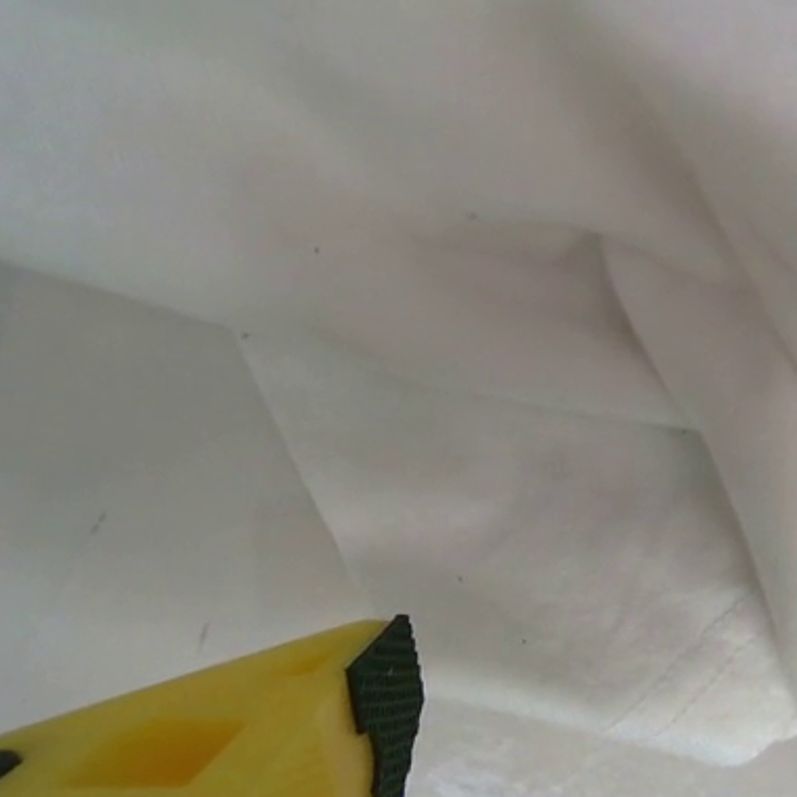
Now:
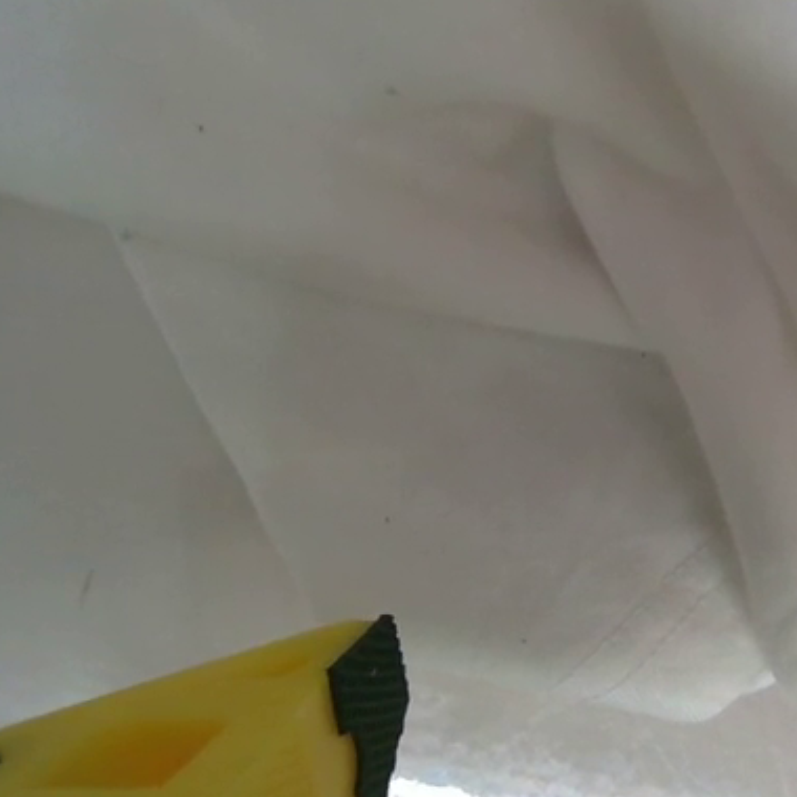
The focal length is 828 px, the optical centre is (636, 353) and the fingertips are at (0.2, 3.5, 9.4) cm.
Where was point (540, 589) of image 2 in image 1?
[593, 640]
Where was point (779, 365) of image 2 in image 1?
out of view
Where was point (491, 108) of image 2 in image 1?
[554, 226]
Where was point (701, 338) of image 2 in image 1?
[735, 417]
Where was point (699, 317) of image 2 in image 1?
[733, 399]
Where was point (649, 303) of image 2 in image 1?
[689, 388]
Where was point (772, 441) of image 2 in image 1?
out of view
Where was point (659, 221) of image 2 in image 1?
[697, 319]
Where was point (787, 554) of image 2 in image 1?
out of view
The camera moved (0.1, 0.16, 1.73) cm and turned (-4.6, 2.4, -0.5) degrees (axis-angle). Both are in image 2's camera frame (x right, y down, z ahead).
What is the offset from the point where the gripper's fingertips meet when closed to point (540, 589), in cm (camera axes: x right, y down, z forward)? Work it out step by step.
Same point in image 1: (593, 640)
Lens distortion: small
Corrected for the turn = (593, 640) rotated by (4.6, -2.4, 0.5) degrees = (557, 568)
Shift in y = 568 - 589 = -21 px
Pixels from centre = 568 - 353 = 215 px
Depth = (focal length · move down - pixels from centre · move ahead) / shift = (828 · 0.16 - 215 · 1.73) / (-21) = (132.48 - 371.95) / (-21) = -239.47 / (-21) = 11.4 cm
Right of the camera = (x - centre x) · depth / focal length = (540 - 636) · 11.4 / 828 = -1.3 cm
Down from the camera = (y - centre y) · depth / focal length = (589 - 353) · 11.4 / 828 = 3.2 cm
From the fingertips = (right, down, depth) - fingertips = (-1.3, 3.2, 11.4) - (0.2, 3.5, 9.4) = (-1.5, -0.3, 2.0) cm
Between the fingers? no
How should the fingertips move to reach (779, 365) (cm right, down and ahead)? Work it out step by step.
Same point in image 1: out of view, so can't triangulate
Depth ≈ 12.1 cm
Right of the camera = (x - centre x) · depth / focal length = (779 - 636) · 12.1 / 828 = 2.1 cm
Down from the camera = (y - centre y) · depth / focal length = (365 - 353) · 12.1 / 828 = 0.2 cm
From the fingertips = (right, down, depth) - fingertips = (2.1, 0.2, 12.1) - (0.2, 3.5, 9.4) = (1.9, -3.3, 2.7) cm
Between the fingers? no
